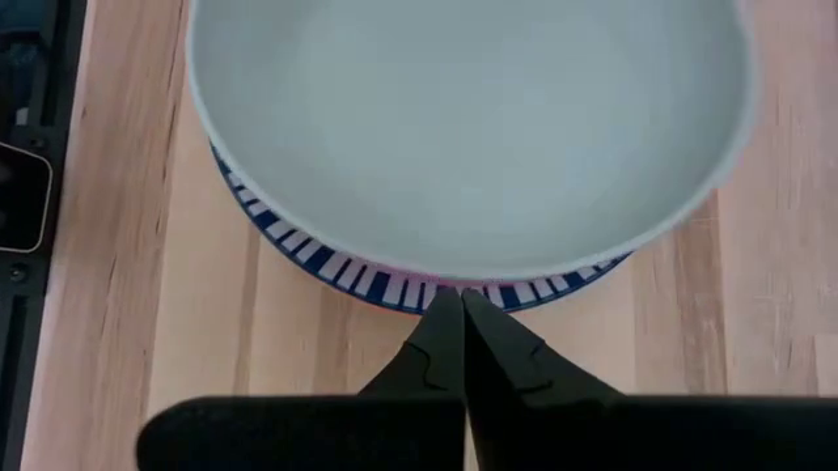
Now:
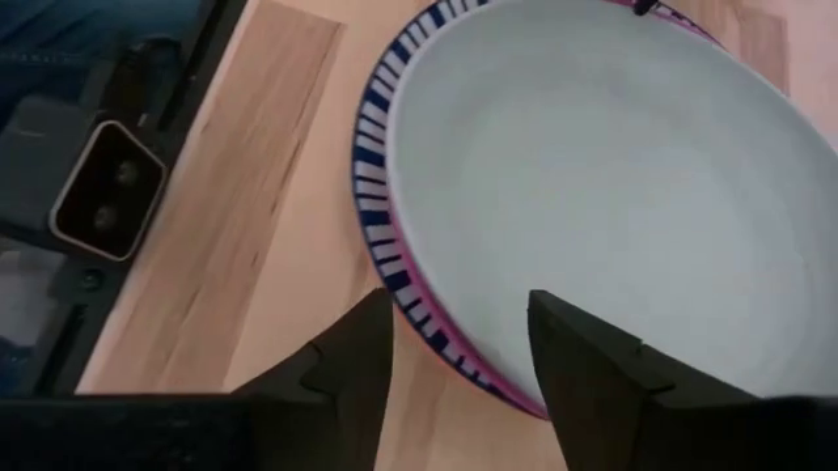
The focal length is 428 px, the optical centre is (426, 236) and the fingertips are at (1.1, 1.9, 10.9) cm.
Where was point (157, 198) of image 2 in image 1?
[53, 188]
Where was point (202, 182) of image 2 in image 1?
[94, 165]
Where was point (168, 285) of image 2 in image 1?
[87, 265]
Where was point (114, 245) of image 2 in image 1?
[16, 240]
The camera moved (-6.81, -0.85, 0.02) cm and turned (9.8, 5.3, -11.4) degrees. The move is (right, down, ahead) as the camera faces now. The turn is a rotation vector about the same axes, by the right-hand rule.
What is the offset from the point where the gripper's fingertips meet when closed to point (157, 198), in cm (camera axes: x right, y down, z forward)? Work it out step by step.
Same point in image 1: (53, 188)
Lens distortion: small
With the camera's turn undone = (53, 188) rotated by (-9.8, -5.3, 11.4) degrees = (-3, 178)
Disparity in x = -3 - 157 = -160 px
Pixels from centre = -3 - 426 = -429 px
Depth = (focal length · move right - pixels from centre · move ahead) / disparity = (428 · (-6.81) - (-429) · 0.02) / (-160) = (-2914.68 - (-8.58)) / (-160) = -2906.1 / (-160) = 18.2 cm
Right of the camera ≈ -11.6 cm
Down from the camera ≈ -1.7 cm
From the fingertips = (right, down, depth) - fingertips = (-11.6, -1.7, 18.2) - (1.1, 1.9, 10.9) = (-12.7, -3.6, 7.3) cm
Between the fingers? no
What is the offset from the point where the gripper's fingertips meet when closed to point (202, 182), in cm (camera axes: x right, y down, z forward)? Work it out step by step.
Same point in image 1: (94, 165)
Lens distortion: small
With the camera's turn undone = (94, 165) rotated by (-9.8, -5.3, 11.4) degrees = (51, 165)
Disparity in x = 51 - 202 = -151 px
Pixels from centre = 51 - 426 = -375 px
Depth = (focal length · move right - pixels from centre · move ahead) / disparity = (428 · (-6.81) - (-375) · 0.02) / (-151) = (-2914.68 - (-7.5)) / (-151) = -2907.18 / (-151) = 19.3 cm
Right of the camera ≈ -10.3 cm
Down from the camera ≈ -2.5 cm
From the fingertips = (right, down, depth) - fingertips = (-10.3, -2.5, 19.3) - (1.1, 1.9, 10.9) = (-11.4, -4.4, 8.4) cm
Between the fingers? no
